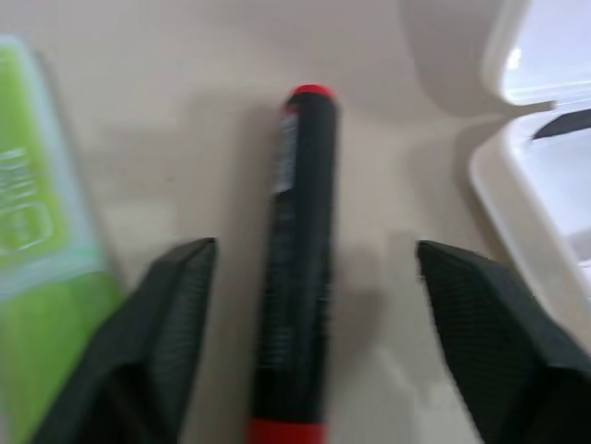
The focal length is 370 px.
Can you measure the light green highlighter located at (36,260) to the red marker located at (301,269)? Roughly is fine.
Approximately 67 millimetres.
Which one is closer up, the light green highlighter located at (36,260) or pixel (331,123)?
The light green highlighter located at (36,260).
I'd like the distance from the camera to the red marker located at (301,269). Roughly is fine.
Approximately 96 millimetres.
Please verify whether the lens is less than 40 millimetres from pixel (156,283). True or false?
False.
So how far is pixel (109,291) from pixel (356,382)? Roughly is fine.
Approximately 69 millimetres.
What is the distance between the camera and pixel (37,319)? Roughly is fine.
Approximately 86 millimetres.
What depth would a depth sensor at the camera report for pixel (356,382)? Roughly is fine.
Approximately 99 millimetres.
